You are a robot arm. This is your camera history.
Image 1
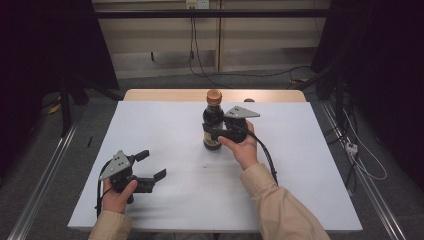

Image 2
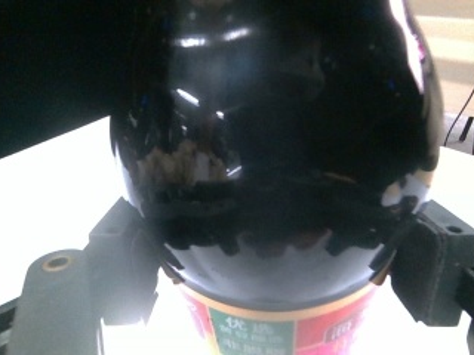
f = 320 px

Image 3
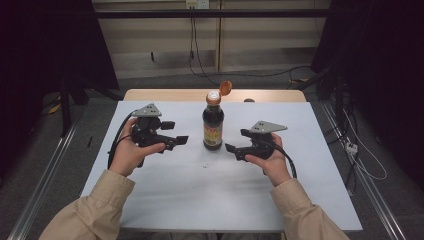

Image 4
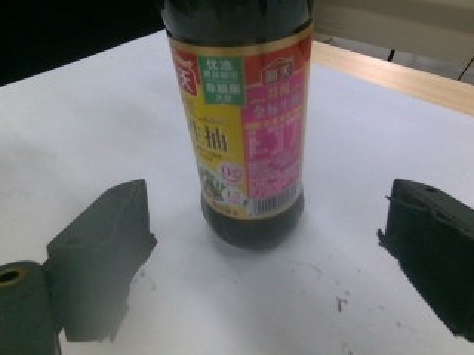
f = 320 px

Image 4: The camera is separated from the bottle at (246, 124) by 13.5 centimeters.
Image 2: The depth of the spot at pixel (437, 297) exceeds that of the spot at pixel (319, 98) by 2.9 centimeters.
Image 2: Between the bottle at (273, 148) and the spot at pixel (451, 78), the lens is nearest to the bottle at (273, 148).
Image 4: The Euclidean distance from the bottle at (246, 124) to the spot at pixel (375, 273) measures 12.2 centimeters.
